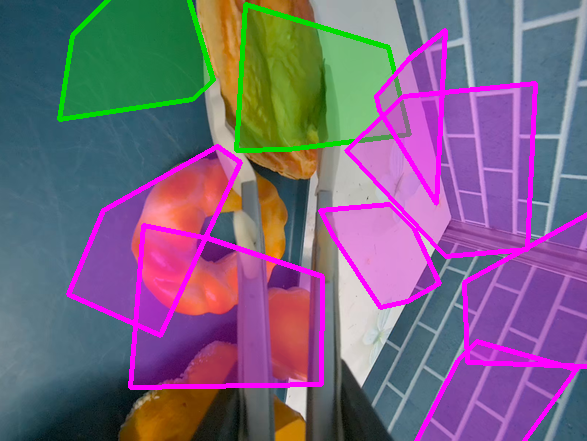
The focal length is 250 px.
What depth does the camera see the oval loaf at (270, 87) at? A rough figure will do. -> around 11 cm
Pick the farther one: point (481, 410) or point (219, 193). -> point (481, 410)
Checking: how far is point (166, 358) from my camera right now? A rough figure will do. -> around 18 cm
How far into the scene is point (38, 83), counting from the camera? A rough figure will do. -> around 11 cm
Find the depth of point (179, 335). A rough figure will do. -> around 18 cm
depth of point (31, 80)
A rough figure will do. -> around 11 cm
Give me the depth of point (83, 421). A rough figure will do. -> around 15 cm
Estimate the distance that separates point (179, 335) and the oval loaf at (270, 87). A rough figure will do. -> around 17 cm
